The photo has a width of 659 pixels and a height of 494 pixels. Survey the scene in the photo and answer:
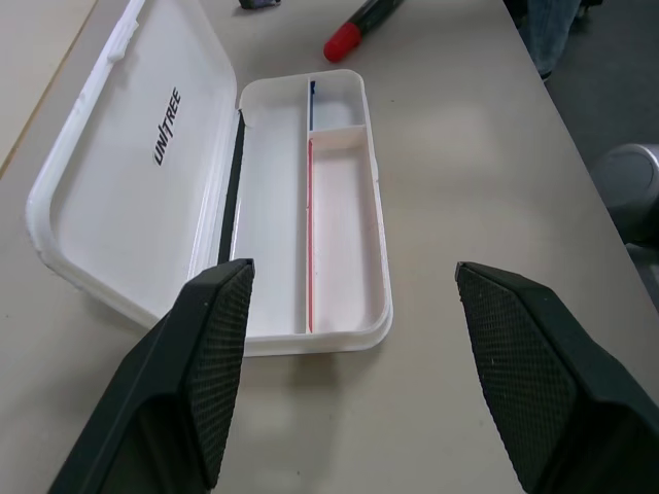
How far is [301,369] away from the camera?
17.9 centimetres

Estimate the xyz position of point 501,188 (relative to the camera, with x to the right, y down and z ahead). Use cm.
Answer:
(9.6, -3.4, 22.4)

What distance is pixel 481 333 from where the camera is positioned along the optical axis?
92 mm

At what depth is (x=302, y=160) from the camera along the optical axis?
0.248 m

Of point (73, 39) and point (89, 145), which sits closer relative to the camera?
point (89, 145)

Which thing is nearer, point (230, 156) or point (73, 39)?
point (230, 156)

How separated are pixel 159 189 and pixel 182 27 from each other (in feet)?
0.339

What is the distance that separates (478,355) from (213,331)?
61mm

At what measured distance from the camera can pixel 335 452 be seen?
0.161m

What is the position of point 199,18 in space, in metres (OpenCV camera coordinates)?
(-0.075, -0.136, 0.236)

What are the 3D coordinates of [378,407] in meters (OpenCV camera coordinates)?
(0.021, 0.065, 0.167)

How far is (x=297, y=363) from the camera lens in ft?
0.590

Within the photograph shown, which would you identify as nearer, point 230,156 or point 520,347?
point 520,347

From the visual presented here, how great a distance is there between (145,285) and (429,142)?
181 millimetres

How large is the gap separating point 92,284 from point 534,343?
118mm

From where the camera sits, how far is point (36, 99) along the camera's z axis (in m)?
0.354

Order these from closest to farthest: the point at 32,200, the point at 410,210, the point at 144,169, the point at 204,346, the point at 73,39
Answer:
the point at 204,346, the point at 32,200, the point at 144,169, the point at 410,210, the point at 73,39

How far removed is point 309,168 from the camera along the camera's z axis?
9.52 inches

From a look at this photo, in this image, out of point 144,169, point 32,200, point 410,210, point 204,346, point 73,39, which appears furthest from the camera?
point 73,39

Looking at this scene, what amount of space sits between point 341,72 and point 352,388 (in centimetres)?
20.5

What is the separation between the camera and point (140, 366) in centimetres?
6.2

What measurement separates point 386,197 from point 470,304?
13.5 centimetres

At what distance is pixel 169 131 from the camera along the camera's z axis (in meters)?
0.187
